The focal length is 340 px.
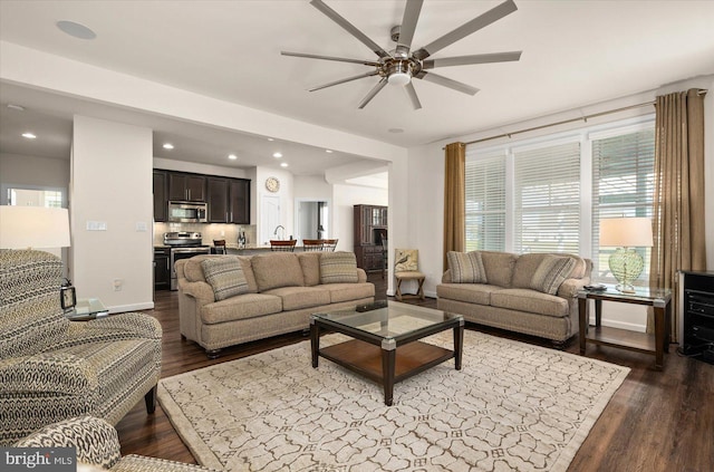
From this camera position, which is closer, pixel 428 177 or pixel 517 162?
pixel 517 162

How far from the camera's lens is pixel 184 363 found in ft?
9.73

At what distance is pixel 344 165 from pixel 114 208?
15.0 ft

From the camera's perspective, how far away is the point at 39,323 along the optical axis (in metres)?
1.79

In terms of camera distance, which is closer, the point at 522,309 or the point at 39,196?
the point at 522,309

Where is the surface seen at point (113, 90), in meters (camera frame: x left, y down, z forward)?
(2.42, -1.44, 3.41)

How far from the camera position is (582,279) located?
3857mm

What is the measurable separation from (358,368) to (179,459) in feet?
3.78

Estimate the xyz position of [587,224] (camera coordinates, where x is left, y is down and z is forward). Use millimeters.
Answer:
(-2916, -141, 4344)

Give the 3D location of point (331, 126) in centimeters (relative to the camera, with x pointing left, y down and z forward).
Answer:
(38, -165, 518)

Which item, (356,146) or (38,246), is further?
(356,146)

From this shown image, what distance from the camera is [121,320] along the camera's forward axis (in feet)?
6.81

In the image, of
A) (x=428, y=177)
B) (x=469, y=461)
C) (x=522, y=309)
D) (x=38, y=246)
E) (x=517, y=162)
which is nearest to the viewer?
(x=469, y=461)

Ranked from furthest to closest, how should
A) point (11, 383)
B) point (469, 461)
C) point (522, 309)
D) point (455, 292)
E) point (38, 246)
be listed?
1. point (455, 292)
2. point (522, 309)
3. point (38, 246)
4. point (469, 461)
5. point (11, 383)

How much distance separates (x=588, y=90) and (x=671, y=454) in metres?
3.56

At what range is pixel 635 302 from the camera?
3.02 meters

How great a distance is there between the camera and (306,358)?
3.04 metres

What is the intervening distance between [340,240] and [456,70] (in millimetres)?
6395

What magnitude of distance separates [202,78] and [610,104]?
4.66 metres

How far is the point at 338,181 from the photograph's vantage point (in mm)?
8539

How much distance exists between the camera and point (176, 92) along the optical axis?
3799 mm

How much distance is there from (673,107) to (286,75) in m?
4.00

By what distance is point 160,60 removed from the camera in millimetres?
3189
